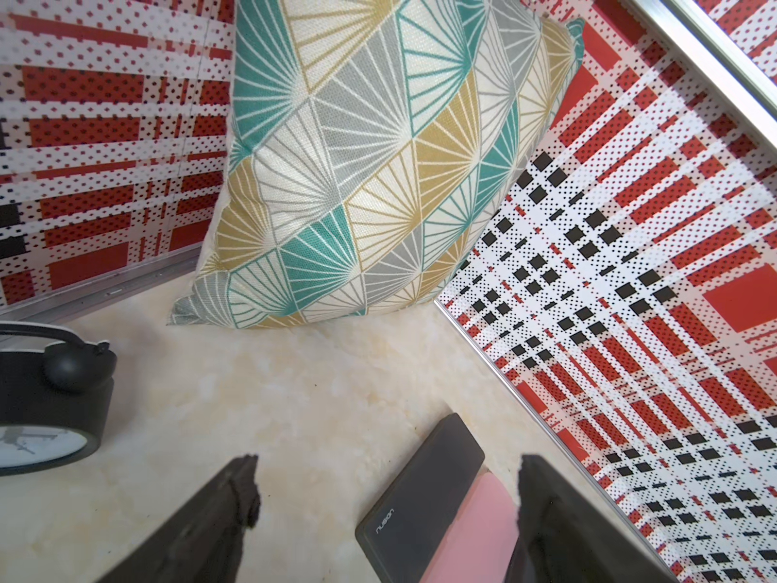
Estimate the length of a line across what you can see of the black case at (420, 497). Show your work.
Actual span ≈ 7.8 cm
Edges: (395, 478), (451, 522)
Apparent span = √((451 − 395)² + (522 − 478)²) = 71 px
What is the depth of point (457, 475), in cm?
39.4
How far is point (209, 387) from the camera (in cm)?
31.3
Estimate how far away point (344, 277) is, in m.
0.315
